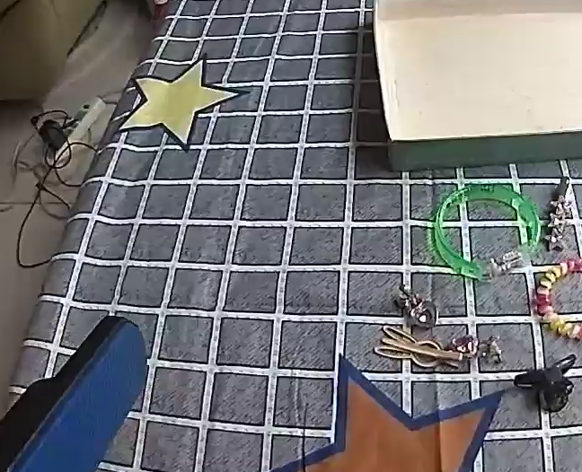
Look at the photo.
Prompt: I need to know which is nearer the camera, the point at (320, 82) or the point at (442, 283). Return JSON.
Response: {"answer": "point at (442, 283)"}

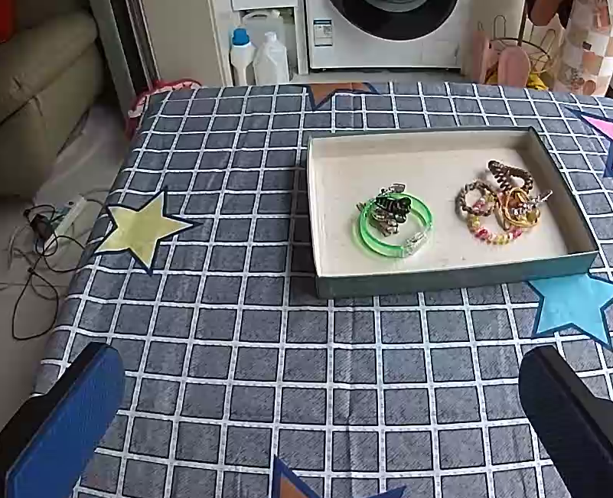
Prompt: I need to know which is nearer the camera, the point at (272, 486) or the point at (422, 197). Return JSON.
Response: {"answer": "point at (272, 486)"}

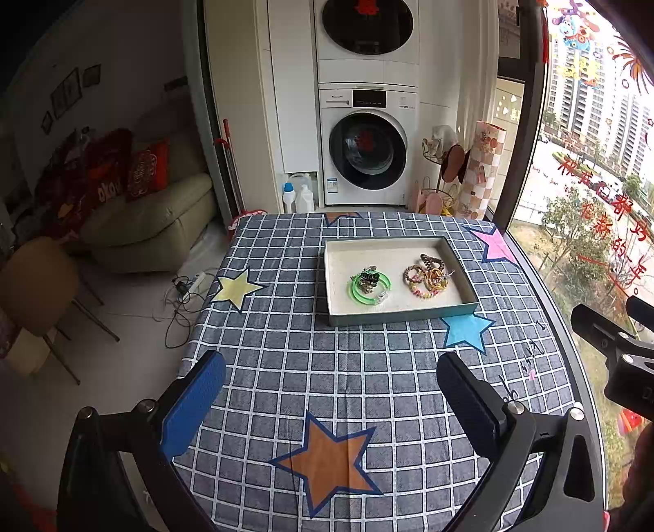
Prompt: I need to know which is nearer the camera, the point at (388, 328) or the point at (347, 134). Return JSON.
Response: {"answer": "point at (388, 328)"}

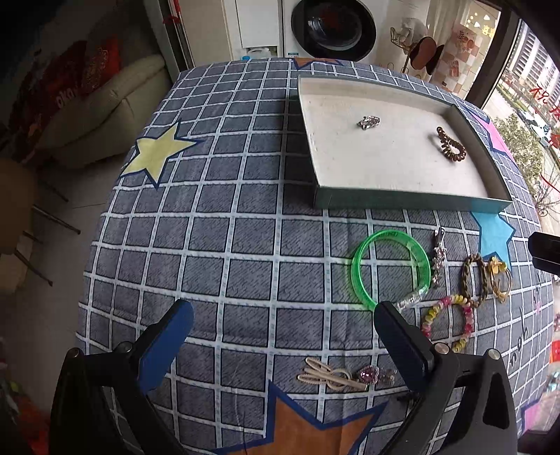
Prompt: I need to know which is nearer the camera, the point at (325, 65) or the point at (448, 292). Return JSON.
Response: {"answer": "point at (448, 292)"}

